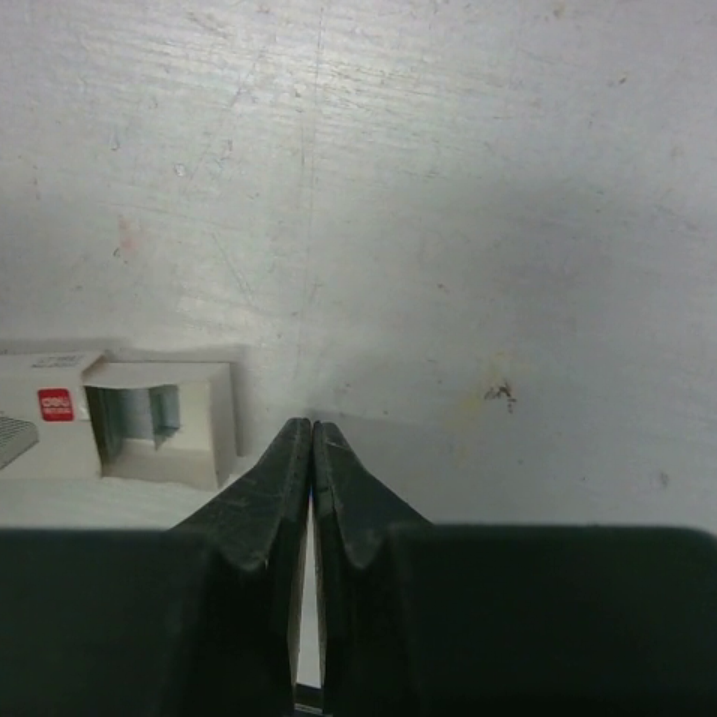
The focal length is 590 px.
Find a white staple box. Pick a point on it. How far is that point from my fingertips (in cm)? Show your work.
Where the fingertips would meet: pixel (310, 432), depth ≈ 14.9 cm
White staple box: pixel (47, 416), depth ≈ 14.5 cm
Ahead = object depth − fingertip depth = 14.5 − 14.9 = -0.4 cm
Right of the fingertips ≈ -6.5 cm
Down from the fingertips ≈ -0.4 cm
Distance = √(ahead² + right² + down²) = √((-0.4)² + (-6.5)² + (-0.4)²) = 6.5 cm
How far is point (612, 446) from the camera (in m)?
0.15
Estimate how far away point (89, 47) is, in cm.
13.5
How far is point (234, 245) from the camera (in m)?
0.14
